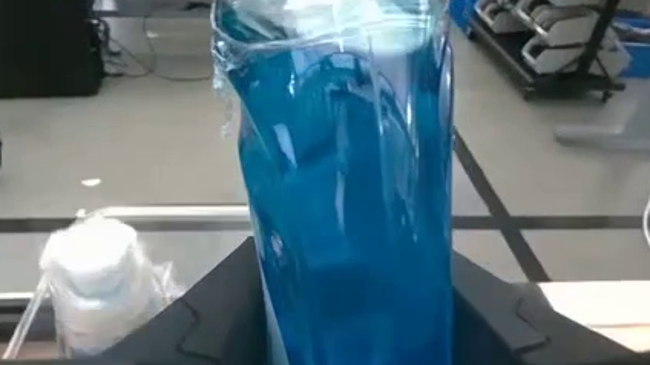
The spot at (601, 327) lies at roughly 35.8 centimetres from the camera.
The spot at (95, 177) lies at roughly 177.7 centimetres from the camera.
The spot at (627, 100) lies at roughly 263.3 centimetres from the camera.
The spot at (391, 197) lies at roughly 7.1 centimetres from the camera.
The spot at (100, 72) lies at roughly 228.1 centimetres from the camera.
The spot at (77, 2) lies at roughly 200.7 centimetres from the camera.
